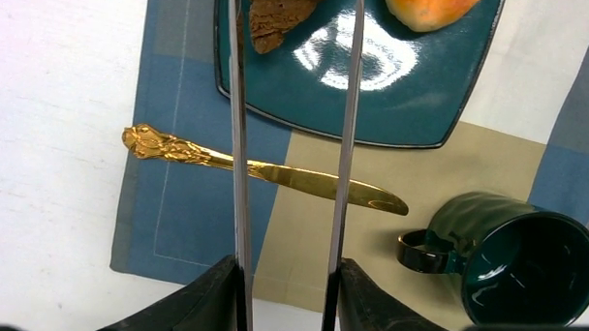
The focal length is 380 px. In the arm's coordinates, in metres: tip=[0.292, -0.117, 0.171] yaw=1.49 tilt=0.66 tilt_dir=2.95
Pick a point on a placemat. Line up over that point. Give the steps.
Placemat: pixel (533, 137)
Spot straight below the gripper: (280, 199)
Gap right in the picture ≈ 0.197 m
Gap up in the picture ≈ 0.049 m
Picture right, in the arm's axes = (cos(yaw), sin(yaw)) = (cos(1.49), sin(1.49)) = (0.081, 0.997)
Picture up, in the arm's axes = (-sin(yaw), cos(yaw)) = (-0.997, 0.081)
Move = gap right × picture right + gap up × picture up = 0.197 × (0.081, 0.997) + 0.049 × (-0.997, 0.081) = (-0.033, 0.200) m
Target = tip + move = (0.292, -0.117) + (-0.033, 0.200) = (0.259, 0.083) m
Length of the move = √((-0.033)² + 0.200²) = 0.203 m
Lined up to begin with (within 0.02 m)? 0.203 ≥ 0.02, so no
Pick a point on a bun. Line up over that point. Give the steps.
Bun: pixel (427, 9)
Spot straight below the gripper: (280, 199)
Gap right in the picture ≈ 0.091 m
Gap up in the picture ≈ 0.128 m
Picture right, in the arm's axes = (cos(yaw), sin(yaw)) = (cos(1.49), sin(1.49)) = (0.081, 0.997)
Picture up, in the arm's axes = (-sin(yaw), cos(yaw)) = (-0.997, 0.081)
Move = gap right × picture right + gap up × picture up = 0.091 × (0.081, 0.997) + 0.128 × (-0.997, 0.081) = (-0.120, 0.101) m
Target = tip + move = (0.292, -0.117) + (-0.120, 0.101) = (0.172, -0.016) m
Length of the move = √((-0.120)² + 0.101²) = 0.157 m
Lined up to begin with (within 0.02 m)? 0.157 ≥ 0.02, so no
